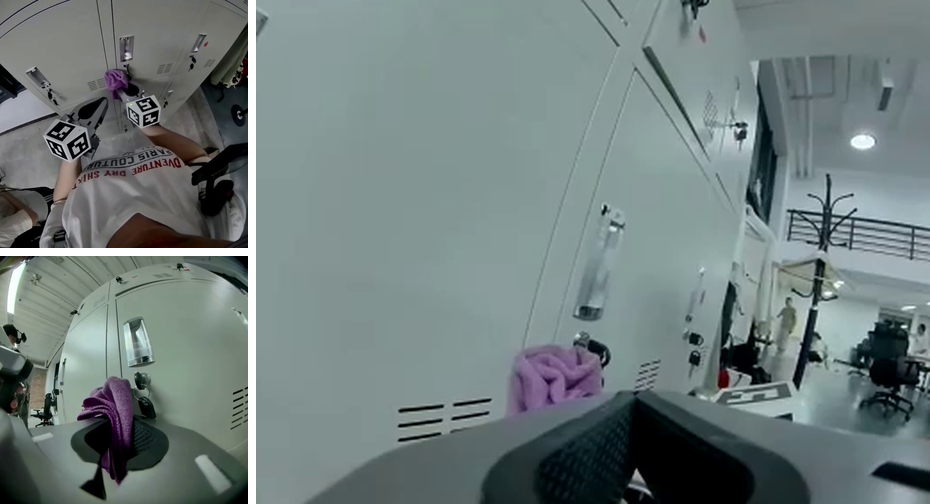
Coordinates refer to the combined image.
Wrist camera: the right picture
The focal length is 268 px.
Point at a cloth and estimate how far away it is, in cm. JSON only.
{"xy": [555, 380], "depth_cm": 18.3}
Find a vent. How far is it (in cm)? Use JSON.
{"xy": [443, 421], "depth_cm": 14.0}
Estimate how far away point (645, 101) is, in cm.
26.5
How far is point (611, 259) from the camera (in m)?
0.266
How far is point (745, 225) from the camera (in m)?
1.504
